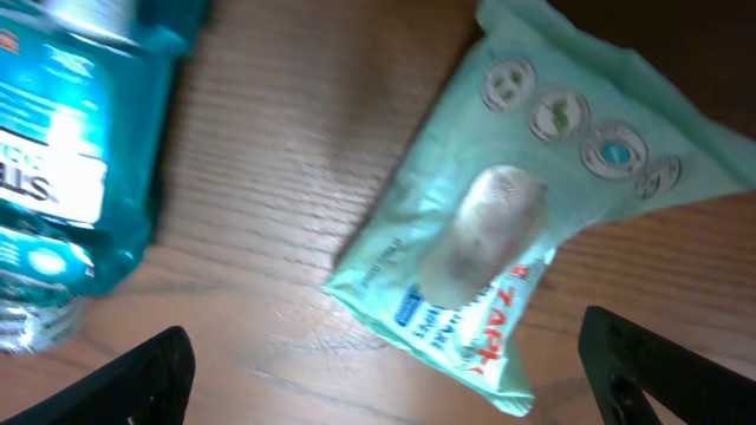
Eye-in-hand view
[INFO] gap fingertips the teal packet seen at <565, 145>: 7 centimeters
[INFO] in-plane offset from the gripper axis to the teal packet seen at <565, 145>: right: 5 centimeters / up: 5 centimeters
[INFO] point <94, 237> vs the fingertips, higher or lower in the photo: higher
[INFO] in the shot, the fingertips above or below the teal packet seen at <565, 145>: below
